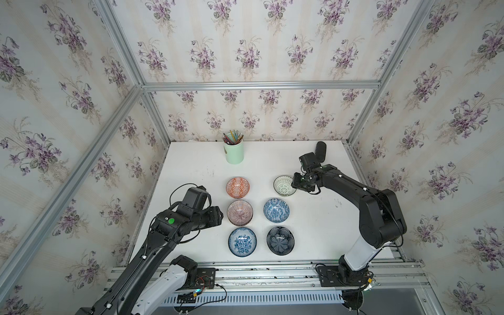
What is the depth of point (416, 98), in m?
0.80
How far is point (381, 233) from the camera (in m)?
0.47
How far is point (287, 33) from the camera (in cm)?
83.1
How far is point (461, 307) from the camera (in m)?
0.63
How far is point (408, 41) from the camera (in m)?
0.80
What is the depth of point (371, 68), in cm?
92.7
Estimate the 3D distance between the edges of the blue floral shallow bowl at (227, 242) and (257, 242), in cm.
12.6
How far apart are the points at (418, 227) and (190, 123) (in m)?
1.23
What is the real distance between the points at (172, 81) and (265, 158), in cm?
64.2
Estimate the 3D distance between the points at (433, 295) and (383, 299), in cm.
19.2
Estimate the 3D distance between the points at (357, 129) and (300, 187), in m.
0.64
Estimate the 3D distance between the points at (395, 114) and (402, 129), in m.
0.08
